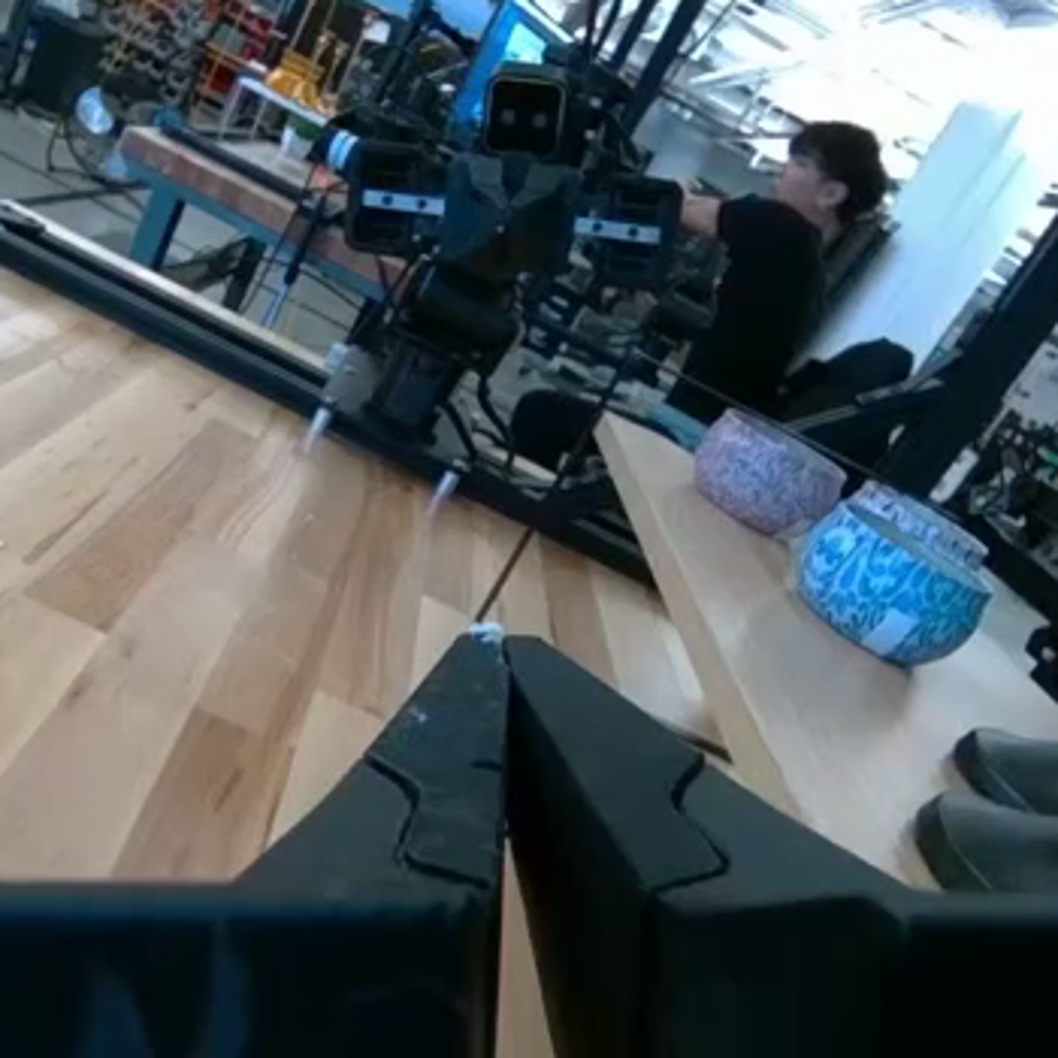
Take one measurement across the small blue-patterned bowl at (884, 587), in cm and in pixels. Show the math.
Real size: about 6.2 cm
Edges: (809, 542), (965, 639)
Apparent size = sqrt((965 - 809)^2 + (639 - 542)^2) = 184 px
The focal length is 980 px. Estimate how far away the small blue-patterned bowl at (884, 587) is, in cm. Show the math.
Depth = focal length * real size / apparent size = 980 * 6.2 / 184 = 33.0 cm
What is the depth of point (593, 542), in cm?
80.3
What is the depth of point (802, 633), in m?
0.33
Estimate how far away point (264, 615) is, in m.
0.49
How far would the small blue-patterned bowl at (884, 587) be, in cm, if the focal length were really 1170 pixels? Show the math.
Depth = focal length * real size / apparent size = 1170 * 6.2 / 184 = 39.4 cm
